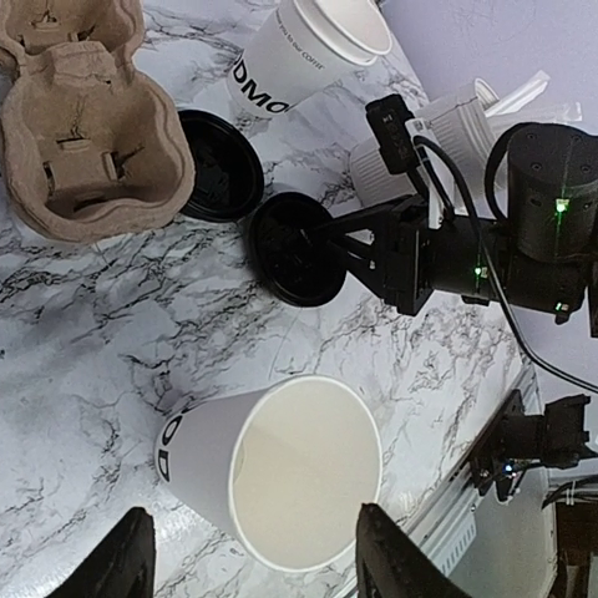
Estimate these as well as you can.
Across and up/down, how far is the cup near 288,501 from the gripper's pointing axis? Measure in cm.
It's 1.9 centimetres right and 9.1 centimetres down.
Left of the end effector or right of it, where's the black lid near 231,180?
Pretty sure it's left.
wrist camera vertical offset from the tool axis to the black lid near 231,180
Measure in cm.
4.6 centimetres up.
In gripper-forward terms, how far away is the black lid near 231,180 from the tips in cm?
25.7 centimetres or so.
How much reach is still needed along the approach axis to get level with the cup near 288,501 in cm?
Looks like 8.2 centimetres.
